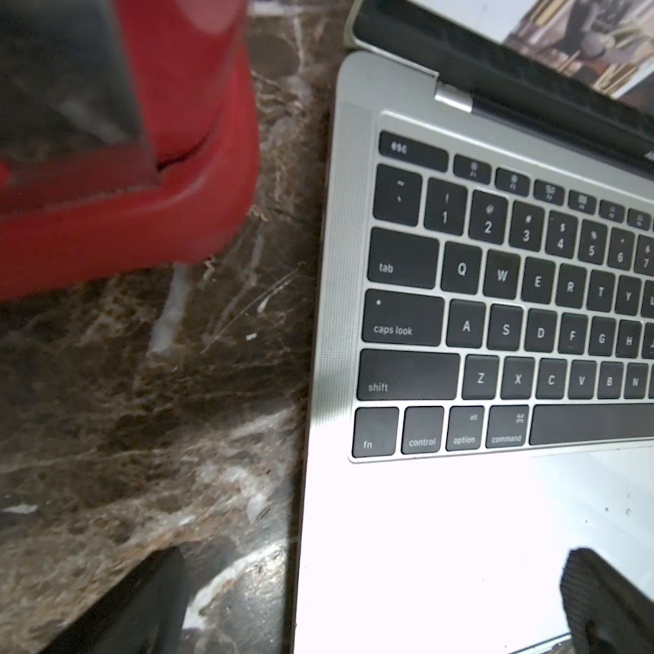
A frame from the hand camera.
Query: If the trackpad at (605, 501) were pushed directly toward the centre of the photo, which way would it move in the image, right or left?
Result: left
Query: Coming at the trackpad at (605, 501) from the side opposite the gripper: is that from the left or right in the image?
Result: right
